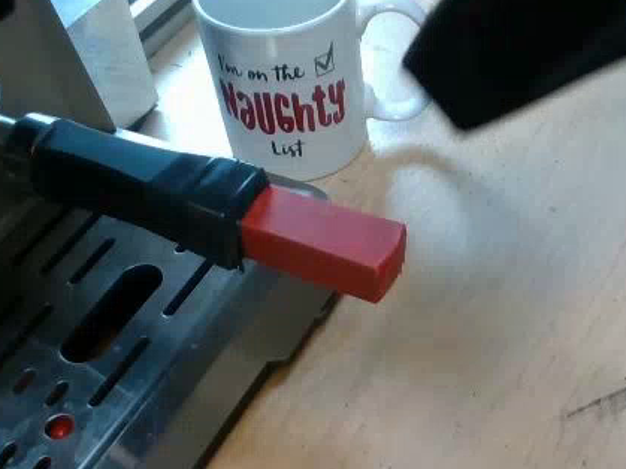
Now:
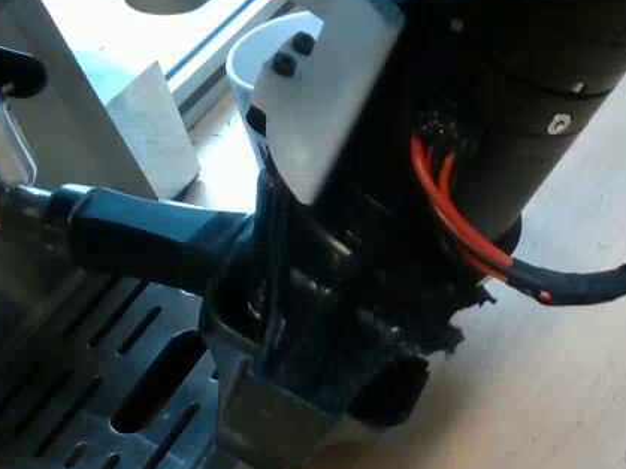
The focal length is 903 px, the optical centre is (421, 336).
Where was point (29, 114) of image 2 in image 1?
out of view
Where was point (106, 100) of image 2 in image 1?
[68, 23]
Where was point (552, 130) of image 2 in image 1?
moved
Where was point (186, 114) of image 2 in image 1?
[146, 41]
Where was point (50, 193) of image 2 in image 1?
[13, 121]
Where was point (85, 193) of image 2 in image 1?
[49, 124]
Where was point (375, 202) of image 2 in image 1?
moved
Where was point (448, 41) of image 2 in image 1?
moved
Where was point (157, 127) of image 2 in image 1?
[118, 54]
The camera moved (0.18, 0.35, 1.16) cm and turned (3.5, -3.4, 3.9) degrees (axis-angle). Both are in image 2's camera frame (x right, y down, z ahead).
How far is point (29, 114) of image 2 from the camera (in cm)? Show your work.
In image 1: out of view, so can't triangulate
Depth ~ 38.2 cm
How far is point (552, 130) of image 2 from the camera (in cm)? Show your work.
In image 1: it moved, so can't triangulate
Depth ~ 20.5 cm
